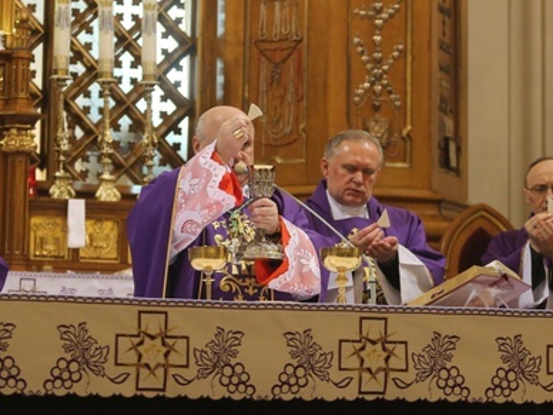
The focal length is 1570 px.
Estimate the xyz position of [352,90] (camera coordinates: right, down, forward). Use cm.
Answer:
(40, -62, 828)

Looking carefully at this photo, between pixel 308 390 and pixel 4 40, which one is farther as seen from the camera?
pixel 4 40

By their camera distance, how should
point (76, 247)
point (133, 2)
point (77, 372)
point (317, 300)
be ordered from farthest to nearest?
1. point (133, 2)
2. point (76, 247)
3. point (317, 300)
4. point (77, 372)

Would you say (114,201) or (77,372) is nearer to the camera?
(77,372)

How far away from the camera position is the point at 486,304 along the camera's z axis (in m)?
4.30

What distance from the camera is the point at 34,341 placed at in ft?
11.5

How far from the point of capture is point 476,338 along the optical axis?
3.72 meters

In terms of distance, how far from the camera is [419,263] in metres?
5.01

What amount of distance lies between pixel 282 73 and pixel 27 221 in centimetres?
165

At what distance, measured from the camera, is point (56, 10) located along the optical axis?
790 centimetres

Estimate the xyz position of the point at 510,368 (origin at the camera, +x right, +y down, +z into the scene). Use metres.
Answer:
(0.56, 0.38, 3.73)

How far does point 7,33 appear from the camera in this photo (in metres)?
7.98

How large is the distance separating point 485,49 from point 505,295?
16.6 feet

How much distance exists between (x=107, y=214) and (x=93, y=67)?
1.40m

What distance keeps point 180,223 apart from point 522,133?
4.91 m

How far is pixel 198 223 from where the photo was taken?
478 cm

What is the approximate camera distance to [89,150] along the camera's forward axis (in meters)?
8.91

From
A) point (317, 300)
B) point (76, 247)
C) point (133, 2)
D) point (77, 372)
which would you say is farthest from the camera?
point (133, 2)

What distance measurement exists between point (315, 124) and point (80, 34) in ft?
5.26

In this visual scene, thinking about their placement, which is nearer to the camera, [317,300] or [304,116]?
[317,300]

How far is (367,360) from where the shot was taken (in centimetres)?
366

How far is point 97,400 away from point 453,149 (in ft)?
16.8

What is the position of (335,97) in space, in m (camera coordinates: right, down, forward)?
(0.31, -0.58, 8.26)
